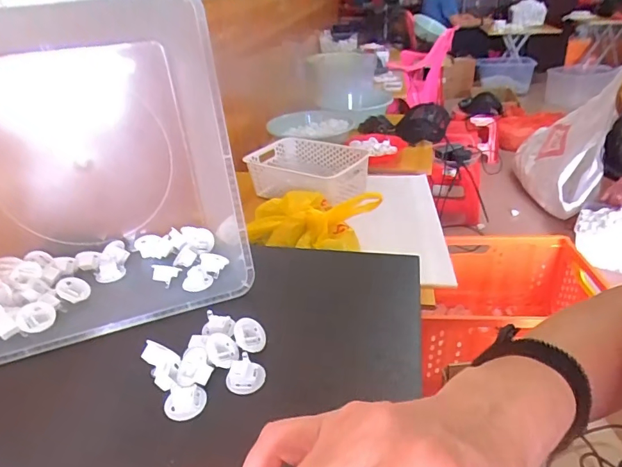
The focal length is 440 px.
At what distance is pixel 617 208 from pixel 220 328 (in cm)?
173.8

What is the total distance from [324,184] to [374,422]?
0.947 m

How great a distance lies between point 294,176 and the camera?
112.6 centimetres

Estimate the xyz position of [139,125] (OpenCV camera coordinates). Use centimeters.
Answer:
(-20.5, -12.9, 52.7)

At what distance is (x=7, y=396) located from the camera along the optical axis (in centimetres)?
40.3

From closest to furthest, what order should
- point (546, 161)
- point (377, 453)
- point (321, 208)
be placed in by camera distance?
point (377, 453)
point (321, 208)
point (546, 161)

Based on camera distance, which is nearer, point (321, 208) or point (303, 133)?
point (321, 208)

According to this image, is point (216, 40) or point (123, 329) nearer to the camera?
point (123, 329)

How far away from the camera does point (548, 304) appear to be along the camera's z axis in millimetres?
1457

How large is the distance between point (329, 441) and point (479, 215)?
2.055 meters

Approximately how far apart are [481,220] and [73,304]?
1919 mm

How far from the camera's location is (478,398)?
0.206m

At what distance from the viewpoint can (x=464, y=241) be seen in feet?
4.556

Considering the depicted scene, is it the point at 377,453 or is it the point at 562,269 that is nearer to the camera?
the point at 377,453

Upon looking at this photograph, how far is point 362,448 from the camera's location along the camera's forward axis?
0.505 ft

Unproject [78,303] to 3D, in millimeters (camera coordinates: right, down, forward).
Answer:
(-245, 74, 464)

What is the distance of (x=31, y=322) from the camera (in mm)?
428

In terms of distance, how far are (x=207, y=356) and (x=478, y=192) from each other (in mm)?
1921

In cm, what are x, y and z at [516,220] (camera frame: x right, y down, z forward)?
(97.6, -5.9, 209.0)

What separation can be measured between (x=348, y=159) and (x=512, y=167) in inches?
52.61

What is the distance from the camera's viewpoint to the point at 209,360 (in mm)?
382

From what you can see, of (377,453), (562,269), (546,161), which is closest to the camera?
(377,453)

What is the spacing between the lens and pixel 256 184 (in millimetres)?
1198
